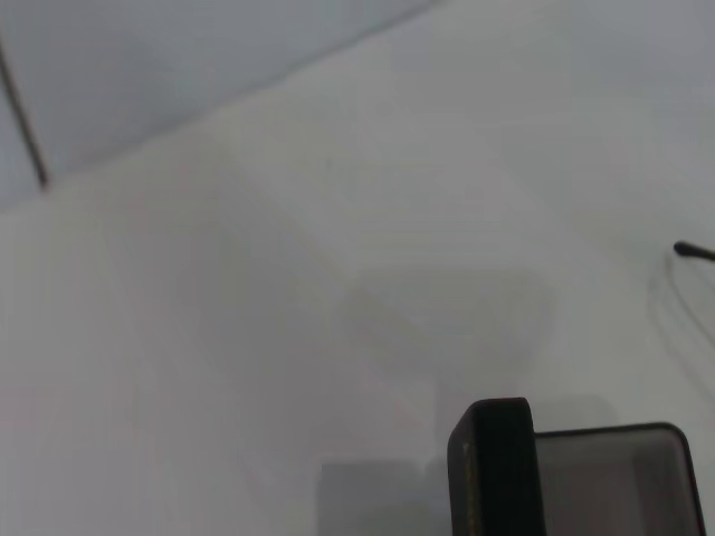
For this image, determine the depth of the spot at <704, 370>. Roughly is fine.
35 cm
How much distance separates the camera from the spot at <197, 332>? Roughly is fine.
36 cm
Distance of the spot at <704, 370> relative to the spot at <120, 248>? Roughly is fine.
32 cm
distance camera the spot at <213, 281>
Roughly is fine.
37 cm
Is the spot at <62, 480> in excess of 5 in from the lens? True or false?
true
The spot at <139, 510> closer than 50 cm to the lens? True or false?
true
